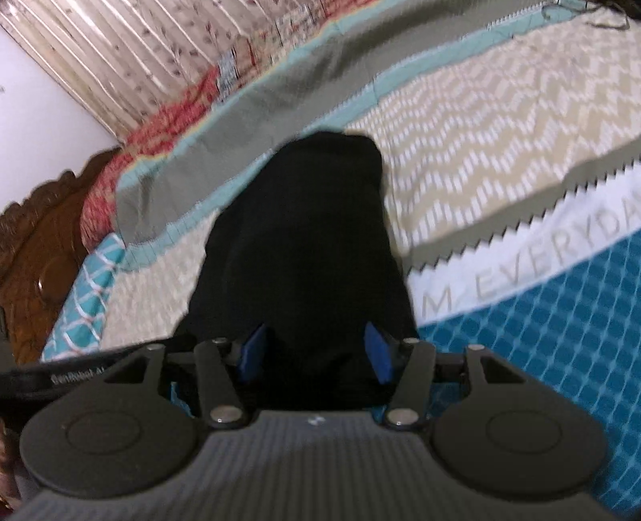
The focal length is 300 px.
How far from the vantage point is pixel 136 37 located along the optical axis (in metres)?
0.838

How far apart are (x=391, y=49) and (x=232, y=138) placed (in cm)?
37.6

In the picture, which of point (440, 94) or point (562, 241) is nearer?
point (562, 241)

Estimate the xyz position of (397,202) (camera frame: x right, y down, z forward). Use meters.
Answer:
(0.066, -0.052, 0.237)

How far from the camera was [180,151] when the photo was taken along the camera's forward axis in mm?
670

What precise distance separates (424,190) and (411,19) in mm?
442

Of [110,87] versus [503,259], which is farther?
[110,87]

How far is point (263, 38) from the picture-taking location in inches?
30.65

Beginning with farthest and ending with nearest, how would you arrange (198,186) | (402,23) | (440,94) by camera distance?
1. (198,186)
2. (402,23)
3. (440,94)

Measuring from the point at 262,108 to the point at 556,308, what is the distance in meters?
0.606

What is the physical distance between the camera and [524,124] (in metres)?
0.186

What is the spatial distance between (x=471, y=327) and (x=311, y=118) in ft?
1.436

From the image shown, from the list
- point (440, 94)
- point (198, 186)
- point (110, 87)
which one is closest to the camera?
point (440, 94)

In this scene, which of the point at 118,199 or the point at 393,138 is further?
the point at 118,199

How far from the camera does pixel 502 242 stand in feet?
0.518

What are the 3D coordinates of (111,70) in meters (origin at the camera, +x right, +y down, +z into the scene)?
(-0.967, -0.918, 0.936)

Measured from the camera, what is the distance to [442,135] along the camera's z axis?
9.73 inches

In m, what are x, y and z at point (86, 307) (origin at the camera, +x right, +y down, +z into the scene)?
(-0.629, 0.117, 0.637)

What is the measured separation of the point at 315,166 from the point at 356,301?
0.343ft

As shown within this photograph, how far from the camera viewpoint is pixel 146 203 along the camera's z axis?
71.1 cm

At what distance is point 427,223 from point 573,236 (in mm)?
106

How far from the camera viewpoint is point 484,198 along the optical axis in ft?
0.598

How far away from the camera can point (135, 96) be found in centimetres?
106.6
